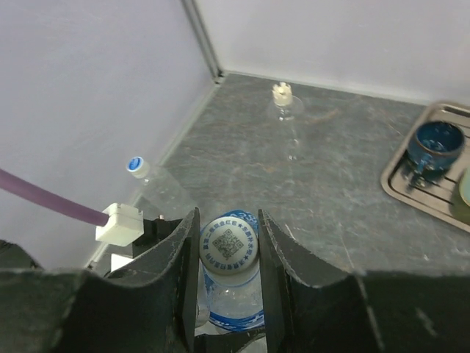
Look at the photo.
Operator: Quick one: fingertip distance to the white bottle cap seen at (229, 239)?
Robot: 1.8 centimeters.
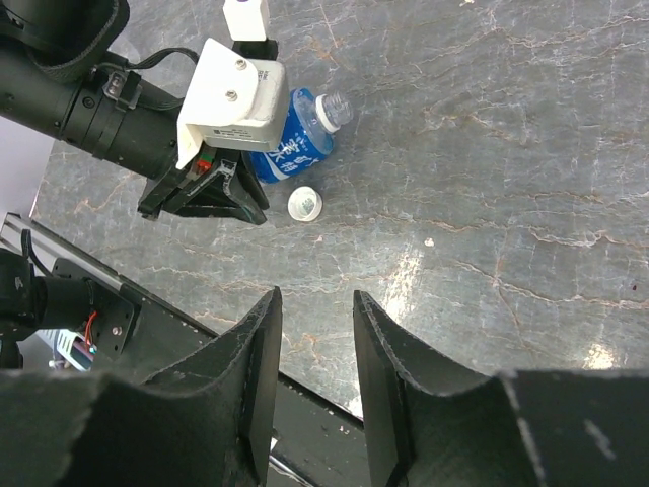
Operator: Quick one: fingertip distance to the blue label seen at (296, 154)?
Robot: 20.7 centimeters.
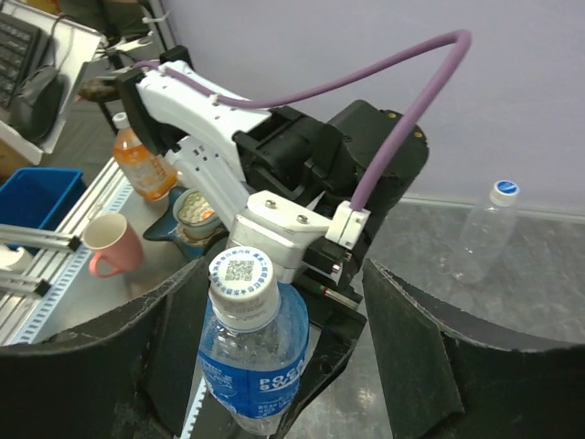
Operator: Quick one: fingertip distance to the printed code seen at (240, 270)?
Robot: 2.0 centimeters.
